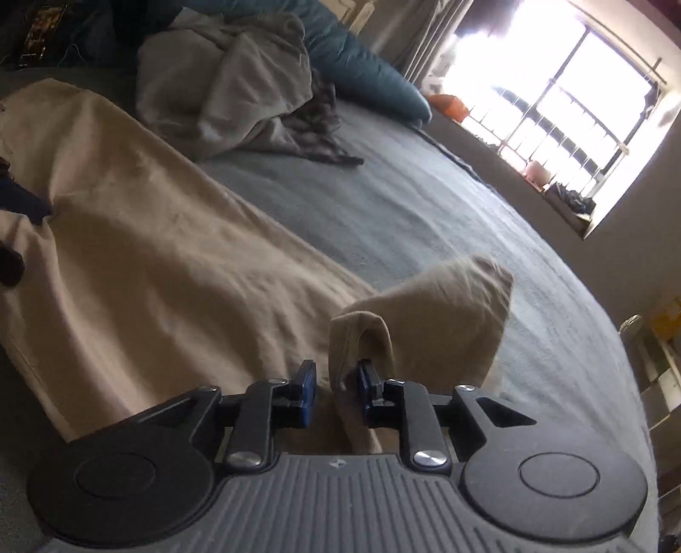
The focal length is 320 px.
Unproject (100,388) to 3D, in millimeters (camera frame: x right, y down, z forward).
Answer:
(-89, 36, 90)

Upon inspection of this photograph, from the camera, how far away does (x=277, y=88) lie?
38.1cm

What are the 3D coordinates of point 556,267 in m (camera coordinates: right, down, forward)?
(0.643, -0.076, 0.774)

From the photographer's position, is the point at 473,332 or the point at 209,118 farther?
the point at 209,118

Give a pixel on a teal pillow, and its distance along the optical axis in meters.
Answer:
[366, 72], 0.779 meters

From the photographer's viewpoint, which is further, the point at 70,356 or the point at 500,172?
the point at 500,172

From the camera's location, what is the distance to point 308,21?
0.584 meters

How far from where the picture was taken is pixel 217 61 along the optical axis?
322 millimetres

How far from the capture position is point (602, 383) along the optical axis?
15.64 inches

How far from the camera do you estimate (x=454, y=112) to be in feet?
5.476

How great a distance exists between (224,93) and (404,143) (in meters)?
0.539

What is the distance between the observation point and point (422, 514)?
0.041 metres

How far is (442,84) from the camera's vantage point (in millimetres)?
1670

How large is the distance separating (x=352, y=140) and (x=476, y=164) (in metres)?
1.500

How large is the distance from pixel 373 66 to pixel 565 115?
1792mm

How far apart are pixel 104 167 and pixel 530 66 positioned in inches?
95.75

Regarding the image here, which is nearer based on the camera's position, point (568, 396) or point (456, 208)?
point (568, 396)

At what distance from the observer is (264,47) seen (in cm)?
38.1
